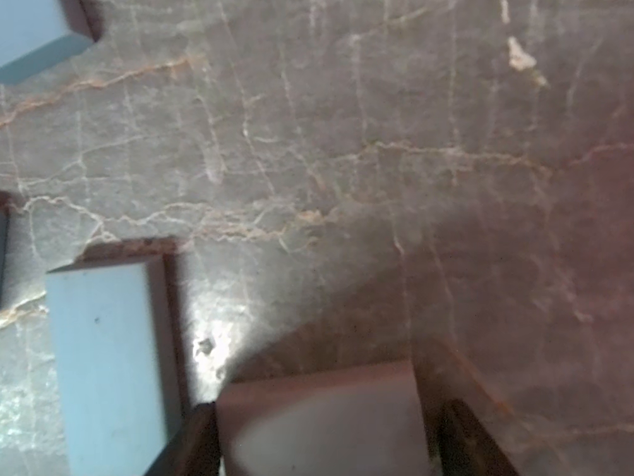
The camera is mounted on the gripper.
The photo places the spot at x=429, y=131 at a depth of 4 inches.
The photo places the spot at x=606, y=119 at a depth of 3 inches.
The photo places the pale grey eraser at x=319, y=447 at a depth of 4 inches.
The photo places the spot at x=292, y=321 at a depth of 4 inches.
The photo places the spot at x=266, y=291 at a depth of 4 inches.
The photo places the spot at x=548, y=330 at a depth of 4 inches.
Along the camera's viewing axis, the spot at x=614, y=205 is 4 inches out.
The distance from the camera to the spot at x=372, y=154 comes out to 4 inches.
